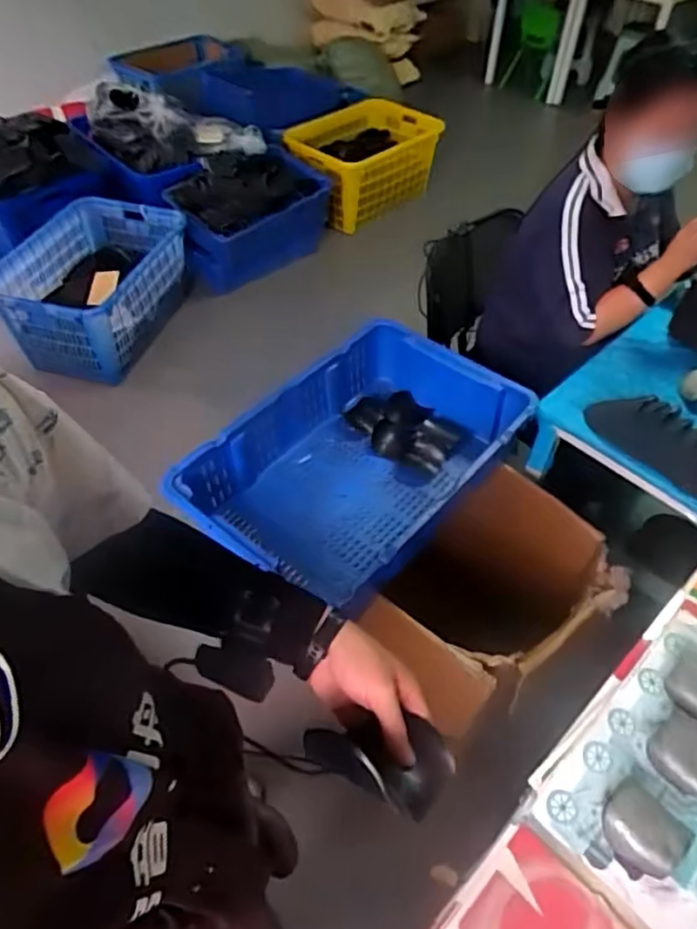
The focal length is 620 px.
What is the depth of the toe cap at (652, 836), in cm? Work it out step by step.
Edge pixels: (608, 799), (679, 864)
Actual size ≈ 11.6 cm
Size in the image = √((679 - 608)² + (864 - 799)²) = 96 px
Depth = focal length × actual size / size in the image = 620 × 11.6 / 96 = 74.9 cm
